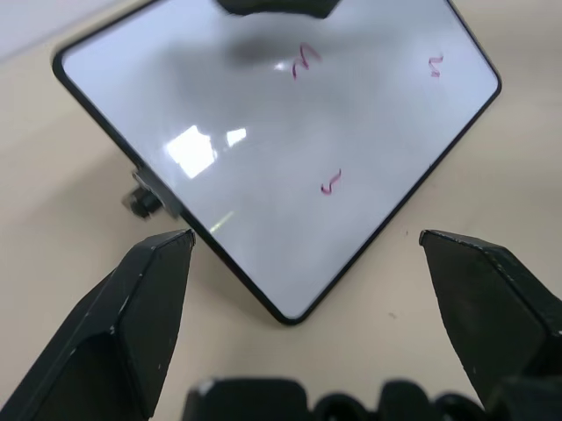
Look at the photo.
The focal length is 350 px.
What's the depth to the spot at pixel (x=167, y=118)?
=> approximately 186 mm
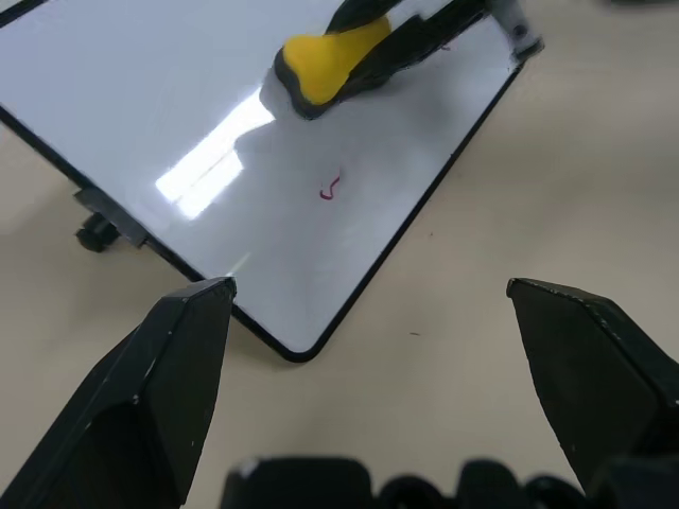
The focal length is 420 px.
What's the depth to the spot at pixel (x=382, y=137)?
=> approximately 238 mm
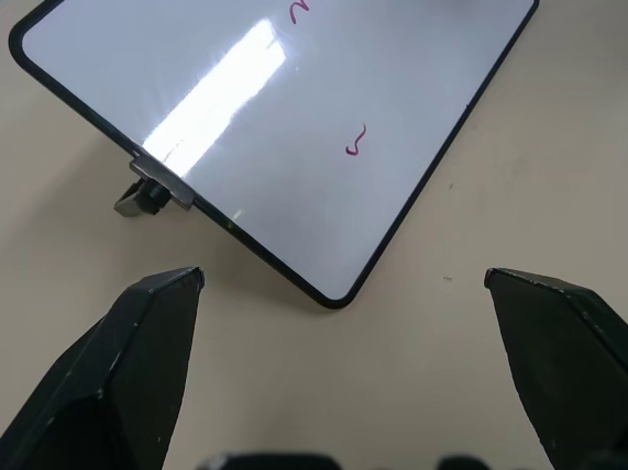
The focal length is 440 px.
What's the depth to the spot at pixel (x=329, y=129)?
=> approximately 231 mm
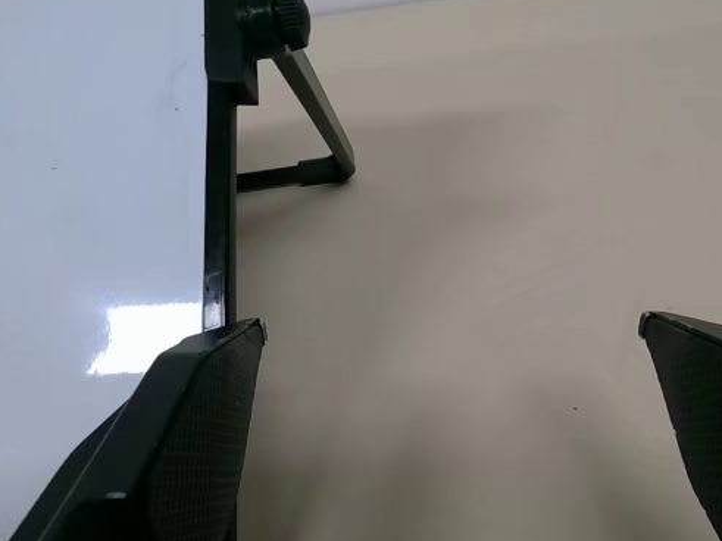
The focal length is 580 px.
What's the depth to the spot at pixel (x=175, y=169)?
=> approximately 136 mm
